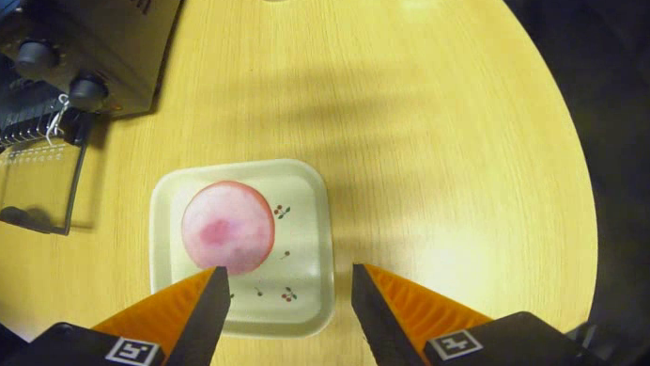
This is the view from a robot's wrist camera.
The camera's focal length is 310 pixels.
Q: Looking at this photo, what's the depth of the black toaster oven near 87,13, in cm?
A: Approximately 14.3 cm
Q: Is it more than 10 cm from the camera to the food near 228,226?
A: Yes
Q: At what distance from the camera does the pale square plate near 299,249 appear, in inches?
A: Approximately 9.1 in
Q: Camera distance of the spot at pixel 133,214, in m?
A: Approximately 0.253 m
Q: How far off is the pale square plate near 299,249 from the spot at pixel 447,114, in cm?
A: Approximately 17.3 cm
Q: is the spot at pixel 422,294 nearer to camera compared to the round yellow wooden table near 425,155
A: Yes
